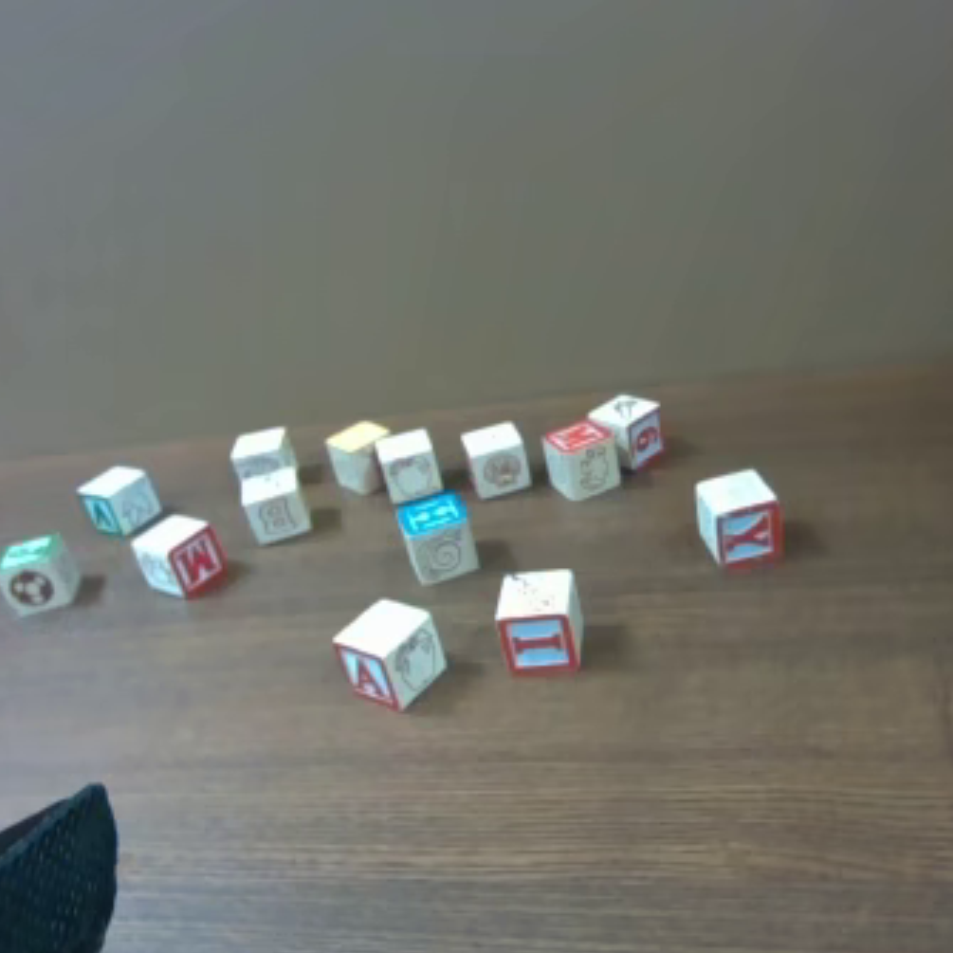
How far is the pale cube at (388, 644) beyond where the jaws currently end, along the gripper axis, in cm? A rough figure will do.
24 cm

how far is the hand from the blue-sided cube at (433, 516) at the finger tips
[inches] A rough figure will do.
14 in

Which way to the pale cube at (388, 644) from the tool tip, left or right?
left

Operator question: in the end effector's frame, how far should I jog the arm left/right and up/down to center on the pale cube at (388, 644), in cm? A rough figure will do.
left: 7 cm, down: 13 cm

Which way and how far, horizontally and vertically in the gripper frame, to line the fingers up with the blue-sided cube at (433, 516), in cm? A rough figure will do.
left: 6 cm, down: 11 cm

